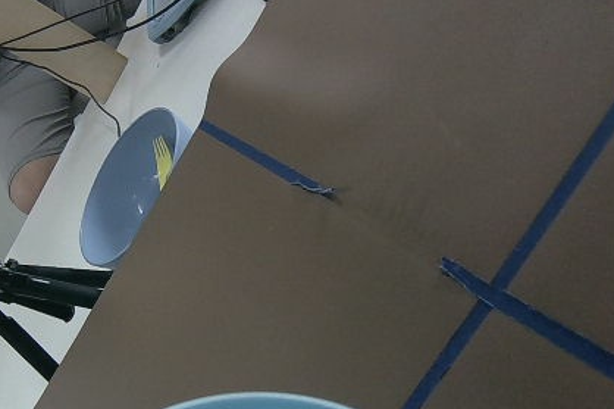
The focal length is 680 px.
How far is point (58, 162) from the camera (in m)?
1.325
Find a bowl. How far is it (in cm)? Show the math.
Position in the image: (127, 187)
Edge pixels: (87, 261), (167, 111)
Apparent size = √((167 − 87)² + (261 − 111)²) = 170 px
True size ≈ 19.7 cm
Distance = focal length × true size / apparent size = 680 × 19.7 / 170 = 78.8 cm
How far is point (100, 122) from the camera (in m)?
1.204
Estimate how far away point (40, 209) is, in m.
1.309
